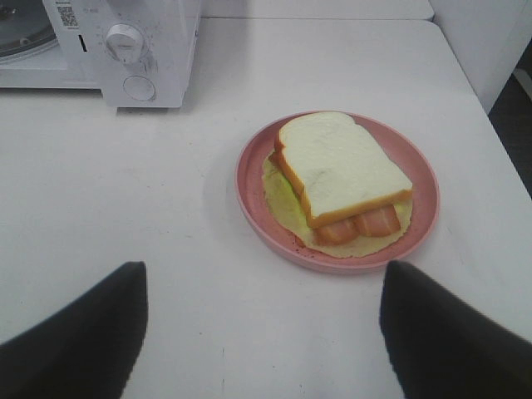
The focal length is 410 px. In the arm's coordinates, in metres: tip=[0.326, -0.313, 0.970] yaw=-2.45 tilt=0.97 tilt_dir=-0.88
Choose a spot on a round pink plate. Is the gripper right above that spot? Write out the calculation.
Round pink plate: at (251, 178)
Going straight down, the gripper lands: below the image
Gap right in the image ≈ -0.008 m
Gap up in the image ≈ 0.224 m
Image right, in the arm's axes = (cos(yaw), sin(yaw)) = (cos(-2.45), sin(-2.45)) = (-0.770, -0.638)
Image up, in the arm's axes = (-sin(yaw), cos(yaw)) = (0.638, -0.770)
Move = gap right · image right + gap up · image up = -0.008 · (-0.770, -0.638) + 0.224 · (0.638, -0.770) = (0.149, -0.167) m
Goal = tip + move = (0.326, -0.313) + (0.149, -0.167) = (0.475, -0.480) m
Distance to move = √(0.149² + (-0.167)²) = 0.224 m
Lined up (within 0.02 m)? 0.224 ≥ 0.02, so no
